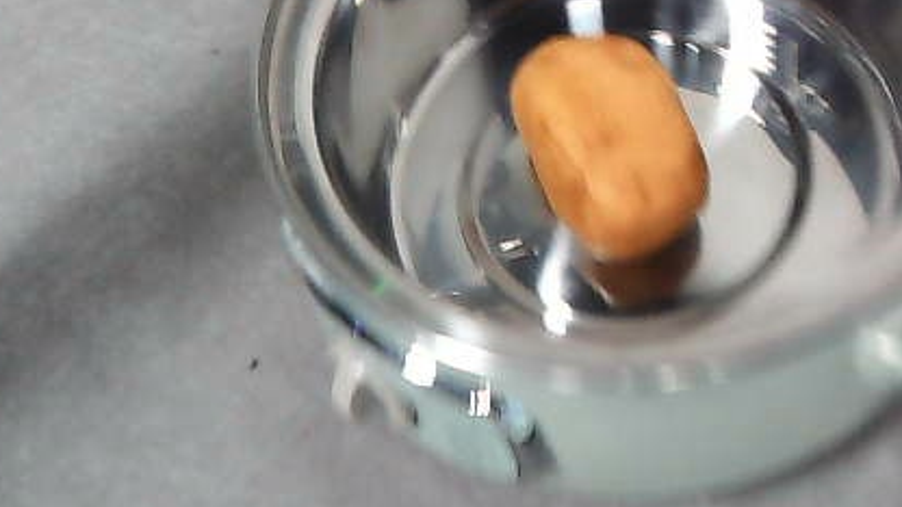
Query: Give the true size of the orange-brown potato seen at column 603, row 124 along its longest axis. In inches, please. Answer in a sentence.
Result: It's about 3.3 inches long.
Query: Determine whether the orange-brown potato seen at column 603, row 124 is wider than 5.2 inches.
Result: no
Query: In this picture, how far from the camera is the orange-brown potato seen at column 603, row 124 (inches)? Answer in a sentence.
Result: I'd estimate 13.0 inches.
